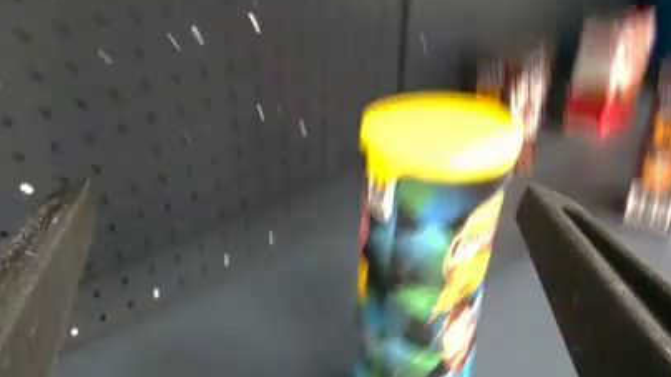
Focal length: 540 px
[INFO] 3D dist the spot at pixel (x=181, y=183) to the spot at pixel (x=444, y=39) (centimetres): 34.9
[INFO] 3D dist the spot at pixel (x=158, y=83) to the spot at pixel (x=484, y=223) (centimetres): 26.1
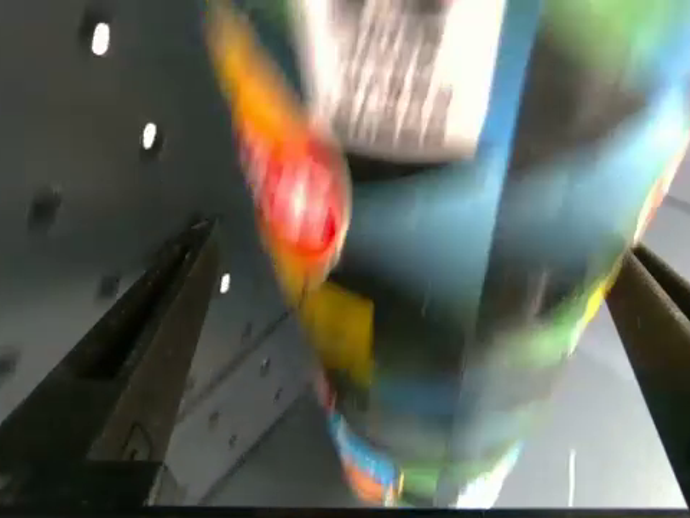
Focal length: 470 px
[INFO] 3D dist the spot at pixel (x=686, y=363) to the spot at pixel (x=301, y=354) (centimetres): 13.9
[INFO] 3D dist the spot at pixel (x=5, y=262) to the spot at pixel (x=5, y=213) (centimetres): 1.0
